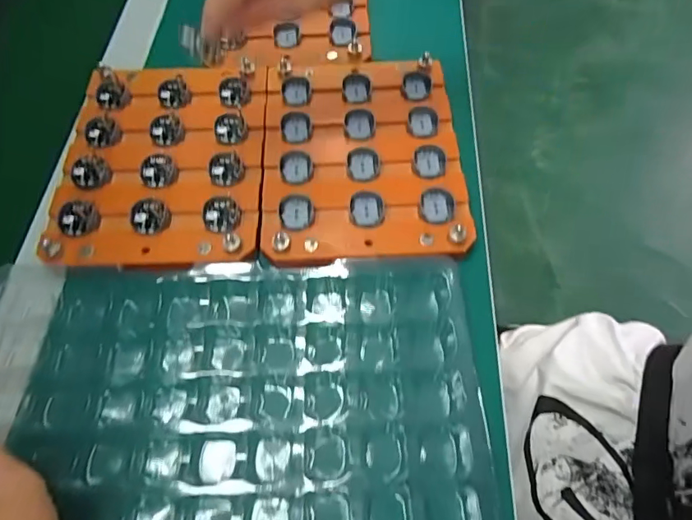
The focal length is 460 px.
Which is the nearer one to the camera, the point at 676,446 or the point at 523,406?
the point at 676,446

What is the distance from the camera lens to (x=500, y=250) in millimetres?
1177

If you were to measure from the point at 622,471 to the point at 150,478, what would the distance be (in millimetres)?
329

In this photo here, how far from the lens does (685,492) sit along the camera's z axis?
30.3 cm

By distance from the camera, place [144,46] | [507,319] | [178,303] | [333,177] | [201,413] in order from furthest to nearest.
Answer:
[507,319], [144,46], [333,177], [178,303], [201,413]

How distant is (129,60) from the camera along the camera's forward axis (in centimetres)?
50.3

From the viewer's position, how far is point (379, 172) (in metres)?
0.347

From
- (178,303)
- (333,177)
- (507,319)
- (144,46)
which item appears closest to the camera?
(178,303)

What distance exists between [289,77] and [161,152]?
12.3 centimetres

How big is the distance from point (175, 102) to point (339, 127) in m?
0.136

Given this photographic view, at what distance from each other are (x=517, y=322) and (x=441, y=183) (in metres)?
0.851

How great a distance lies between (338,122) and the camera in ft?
1.207

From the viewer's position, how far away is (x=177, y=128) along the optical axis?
363 mm

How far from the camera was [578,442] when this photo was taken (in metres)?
0.371

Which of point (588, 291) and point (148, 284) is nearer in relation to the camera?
point (148, 284)

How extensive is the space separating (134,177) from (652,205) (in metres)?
1.231

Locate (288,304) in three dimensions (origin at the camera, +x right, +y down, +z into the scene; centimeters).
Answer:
(-3.9, 3.0, 31.1)

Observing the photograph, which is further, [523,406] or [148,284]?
[523,406]

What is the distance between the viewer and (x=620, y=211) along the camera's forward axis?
45.83 inches

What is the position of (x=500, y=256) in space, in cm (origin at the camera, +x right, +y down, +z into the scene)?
(39.3, -0.9, 117.3)

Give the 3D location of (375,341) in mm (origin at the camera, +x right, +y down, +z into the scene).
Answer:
(19, 54, 301)

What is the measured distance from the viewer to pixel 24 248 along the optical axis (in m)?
0.334

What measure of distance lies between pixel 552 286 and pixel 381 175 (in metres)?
0.942
